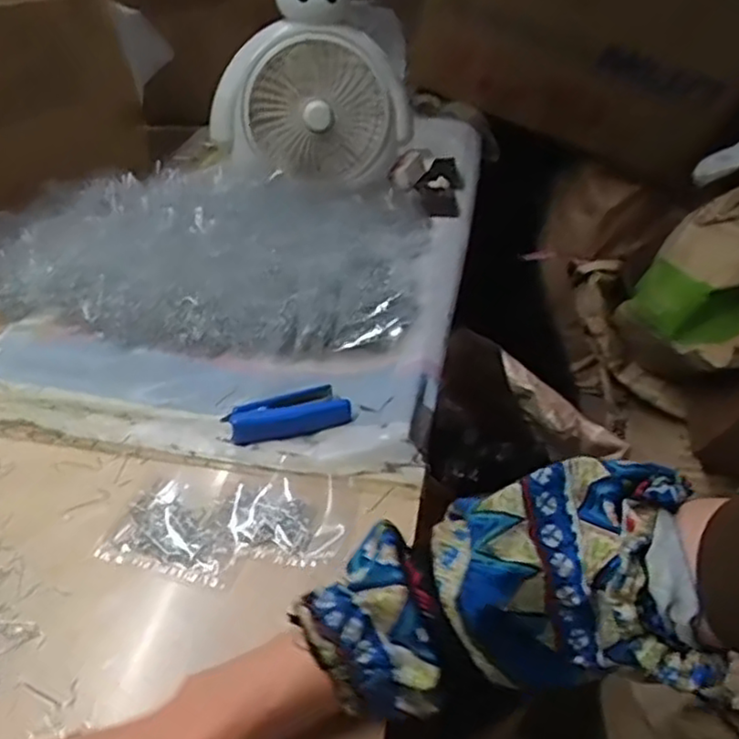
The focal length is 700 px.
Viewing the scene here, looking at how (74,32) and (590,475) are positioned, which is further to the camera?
(74,32)

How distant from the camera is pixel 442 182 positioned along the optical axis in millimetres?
949

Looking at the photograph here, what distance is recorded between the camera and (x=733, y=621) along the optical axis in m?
0.288

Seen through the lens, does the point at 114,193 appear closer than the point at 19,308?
No

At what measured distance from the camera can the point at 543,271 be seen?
1377mm

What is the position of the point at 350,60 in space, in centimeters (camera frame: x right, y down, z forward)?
(-2.3, -37.8, 85.4)

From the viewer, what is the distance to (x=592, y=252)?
59.80 inches

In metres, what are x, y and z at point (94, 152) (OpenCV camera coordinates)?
(-0.345, -0.272, 0.874)

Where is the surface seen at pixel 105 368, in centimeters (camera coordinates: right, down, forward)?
(-24.1, -0.1, 63.5)

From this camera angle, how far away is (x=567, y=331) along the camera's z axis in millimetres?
1542

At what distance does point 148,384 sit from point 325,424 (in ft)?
0.558

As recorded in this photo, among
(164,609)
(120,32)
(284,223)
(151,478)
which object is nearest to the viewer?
(164,609)

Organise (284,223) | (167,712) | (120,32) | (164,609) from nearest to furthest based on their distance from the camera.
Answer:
(167,712), (164,609), (284,223), (120,32)

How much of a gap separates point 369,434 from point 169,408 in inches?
7.00

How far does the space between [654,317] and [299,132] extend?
2.001 feet

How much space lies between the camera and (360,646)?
0.341 meters

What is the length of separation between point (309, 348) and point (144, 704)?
35.0cm

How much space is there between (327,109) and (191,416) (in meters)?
0.452

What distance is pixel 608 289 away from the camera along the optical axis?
1.214m

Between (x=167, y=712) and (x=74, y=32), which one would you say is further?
(x=74, y=32)

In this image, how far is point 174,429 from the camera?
579 mm

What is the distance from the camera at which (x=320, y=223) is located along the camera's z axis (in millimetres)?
758

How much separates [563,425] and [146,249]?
1.800 ft
